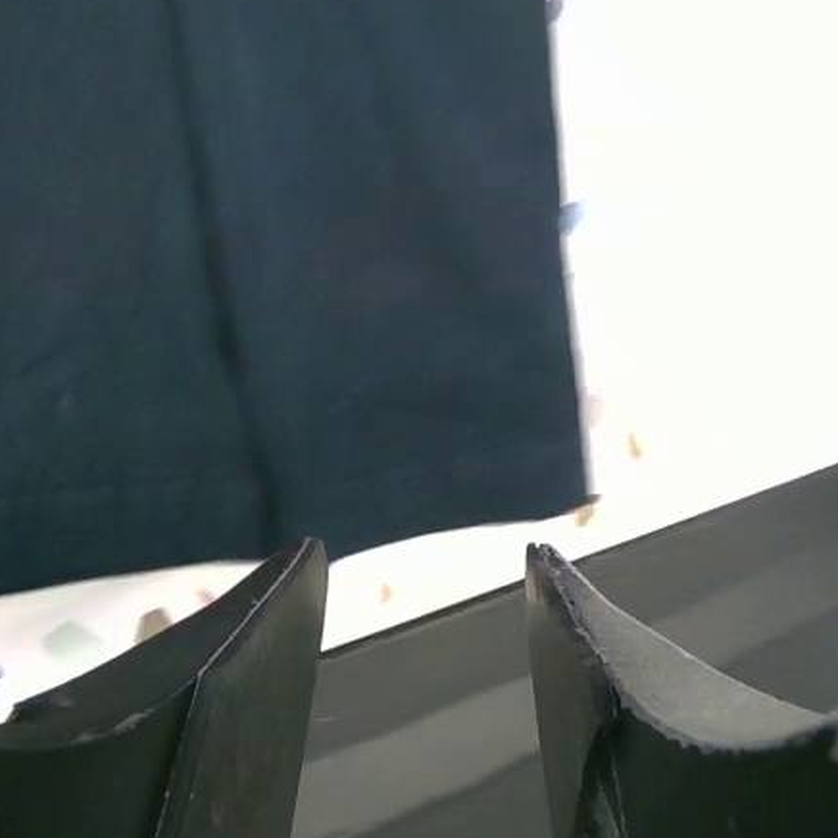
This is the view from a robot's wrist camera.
is the gripper right of the navy cloth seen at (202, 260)
Write 1 for yes and 0 for no.
1

If the gripper moves 5 cm in the direction it points, is it still short of the navy cloth, or not? Write 1 for yes and 0 for no.
1

